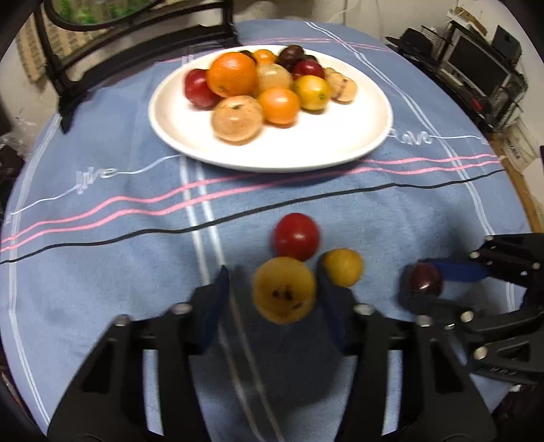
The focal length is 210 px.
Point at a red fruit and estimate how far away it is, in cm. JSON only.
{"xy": [295, 238], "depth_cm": 12.2}
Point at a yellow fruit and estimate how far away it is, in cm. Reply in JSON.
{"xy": [284, 284], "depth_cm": 10.0}
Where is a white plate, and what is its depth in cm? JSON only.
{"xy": [342, 134], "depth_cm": 18.4}
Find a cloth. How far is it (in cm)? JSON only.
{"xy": [104, 180], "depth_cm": 14.8}
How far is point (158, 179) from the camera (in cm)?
15.7
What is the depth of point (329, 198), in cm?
15.7
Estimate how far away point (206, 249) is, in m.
0.138
